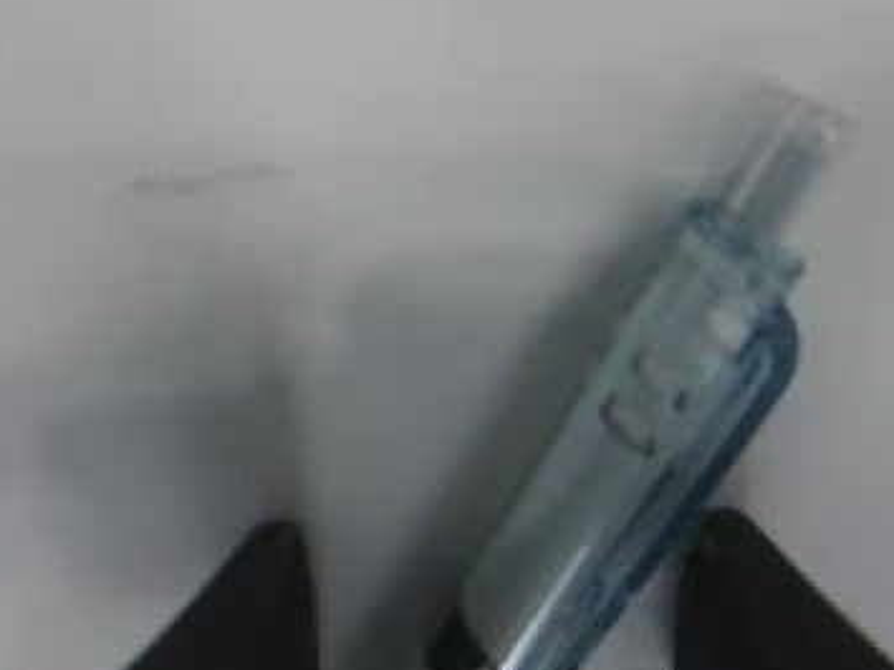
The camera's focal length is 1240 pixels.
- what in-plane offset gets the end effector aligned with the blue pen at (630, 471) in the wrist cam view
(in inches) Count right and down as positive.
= 0.5, -0.6
